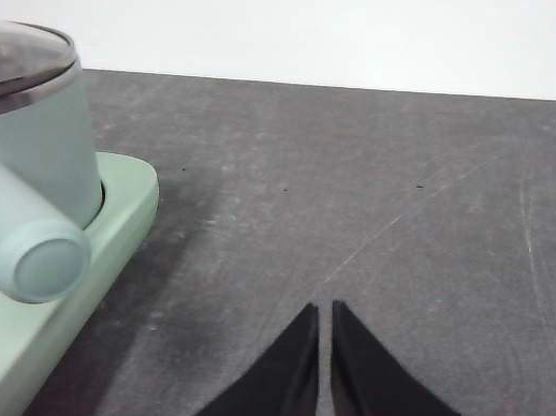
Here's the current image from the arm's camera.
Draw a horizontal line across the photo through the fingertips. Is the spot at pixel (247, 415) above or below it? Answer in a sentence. The spot at pixel (247, 415) appears below the fingertips in the photo.
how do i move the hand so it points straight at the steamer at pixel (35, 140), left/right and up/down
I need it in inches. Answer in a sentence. The planar move that aligns the end effector with the steamer at pixel (35, 140) is 5.3 in left and 0.7 in up.
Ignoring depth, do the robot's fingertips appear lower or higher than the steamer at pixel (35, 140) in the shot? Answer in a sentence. The robot's fingertips are lower in the shot.
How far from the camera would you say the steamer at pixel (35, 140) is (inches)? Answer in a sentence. The scene depth at the steamer at pixel (35, 140) is 9.0 in.
